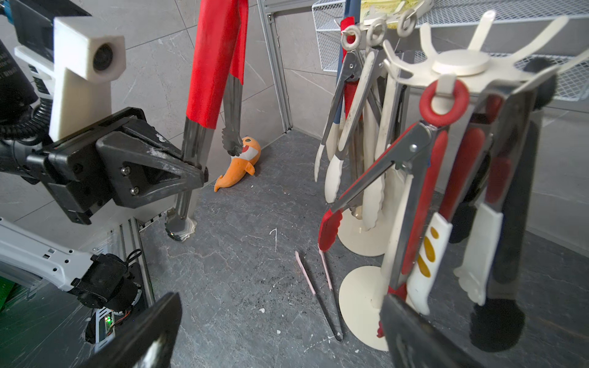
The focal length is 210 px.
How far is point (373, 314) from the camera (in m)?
0.383
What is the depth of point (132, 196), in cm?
18.3
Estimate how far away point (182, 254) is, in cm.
57.8
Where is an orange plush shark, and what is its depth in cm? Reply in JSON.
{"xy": [244, 161], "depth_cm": 72.5}
